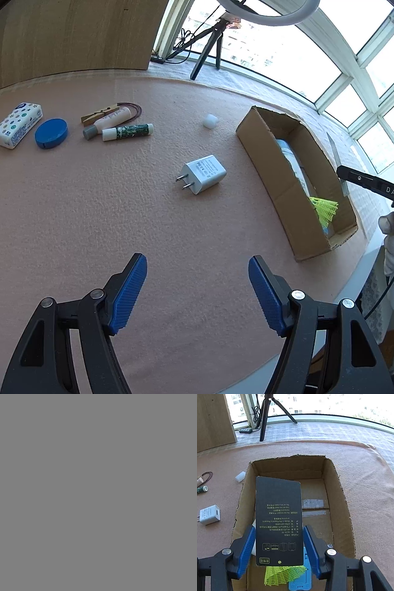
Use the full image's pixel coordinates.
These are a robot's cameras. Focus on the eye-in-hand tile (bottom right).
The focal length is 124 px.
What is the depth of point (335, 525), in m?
0.199
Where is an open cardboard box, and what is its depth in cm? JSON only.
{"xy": [342, 498], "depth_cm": 17.9}
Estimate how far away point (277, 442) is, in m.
0.387
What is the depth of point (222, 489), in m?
0.308
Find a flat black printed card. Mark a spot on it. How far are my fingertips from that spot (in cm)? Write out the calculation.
Where the fingertips would meet: at (279, 530), depth ≈ 12.9 cm
Flat black printed card: at (279, 526), depth ≈ 11.7 cm
Ahead = object depth - fingertip depth = 11.7 - 12.9 = -1.2 cm
Right of the fingertips ≈ -0.1 cm
Down from the fingertips ≈ -0.8 cm
Distance = √(ahead² + right² + down²) = √((-1.2)² + (-0.1)² + (-0.8)²) = 1.4 cm
